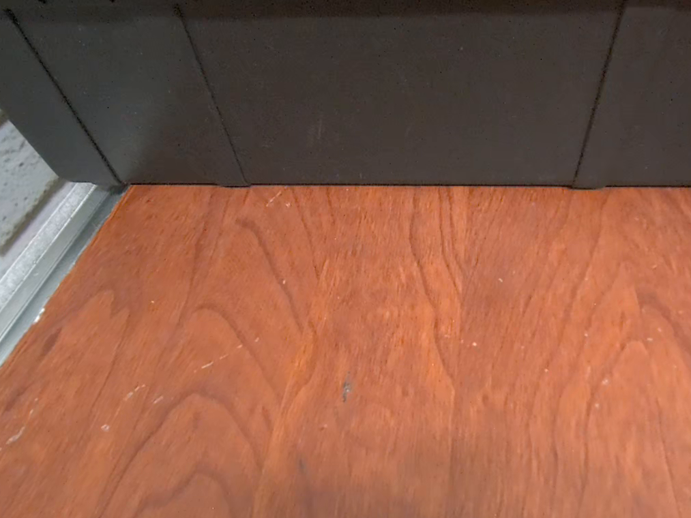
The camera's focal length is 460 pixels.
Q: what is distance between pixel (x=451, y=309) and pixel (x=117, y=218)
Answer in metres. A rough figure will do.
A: 0.19 m.
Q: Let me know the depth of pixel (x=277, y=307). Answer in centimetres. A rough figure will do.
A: 22 cm.
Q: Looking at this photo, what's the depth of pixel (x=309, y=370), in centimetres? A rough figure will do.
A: 19 cm.
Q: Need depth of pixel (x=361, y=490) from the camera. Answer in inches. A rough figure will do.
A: 6 in.
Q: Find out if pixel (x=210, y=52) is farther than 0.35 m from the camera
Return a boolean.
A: False
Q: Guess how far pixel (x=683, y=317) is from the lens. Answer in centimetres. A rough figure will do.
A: 18 cm.
